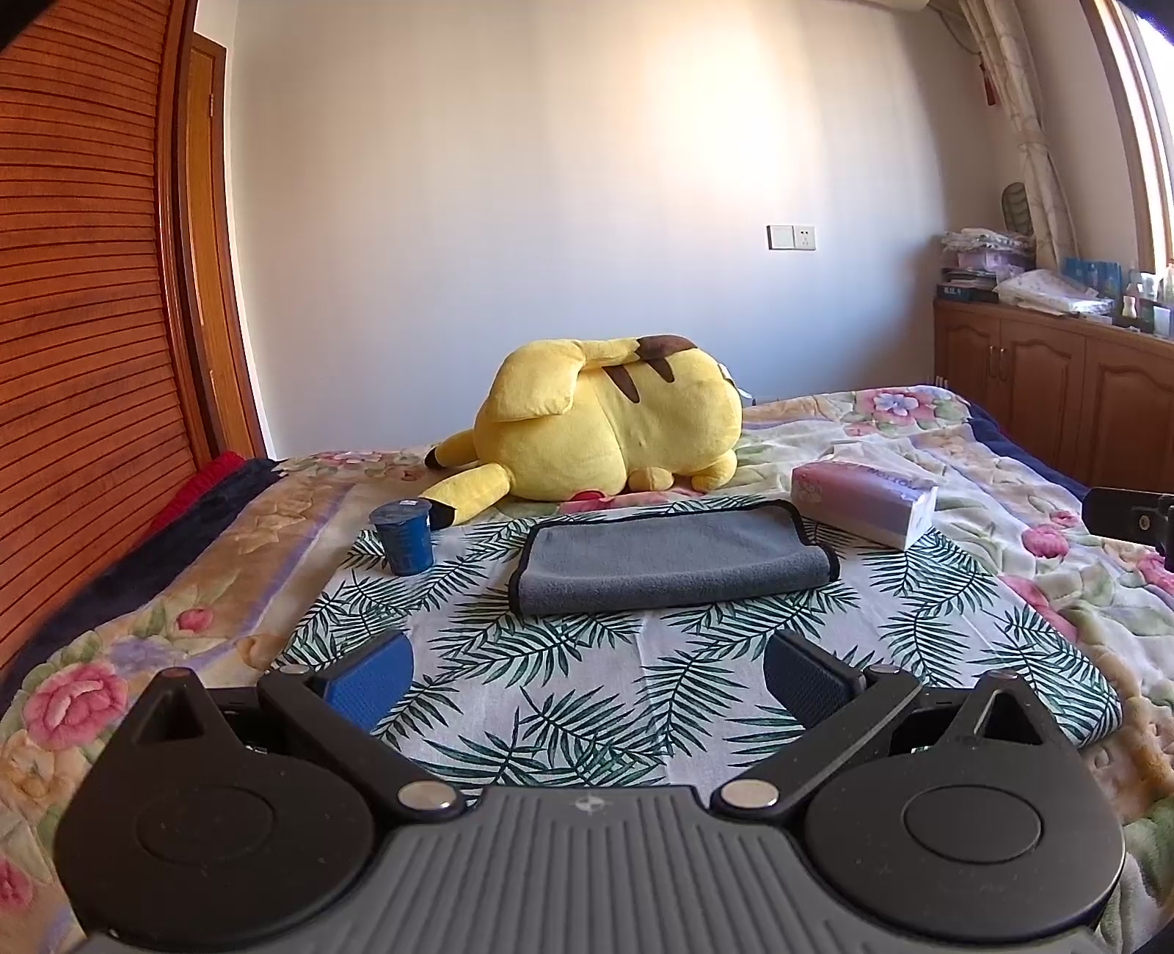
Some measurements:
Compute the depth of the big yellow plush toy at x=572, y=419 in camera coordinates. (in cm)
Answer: 73.3 cm
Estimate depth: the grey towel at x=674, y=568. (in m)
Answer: 0.512 m
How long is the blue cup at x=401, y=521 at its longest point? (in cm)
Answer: 8.1 cm
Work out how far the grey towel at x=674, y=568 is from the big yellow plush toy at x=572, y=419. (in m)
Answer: 0.302 m
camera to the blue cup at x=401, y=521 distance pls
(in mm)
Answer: 542 mm
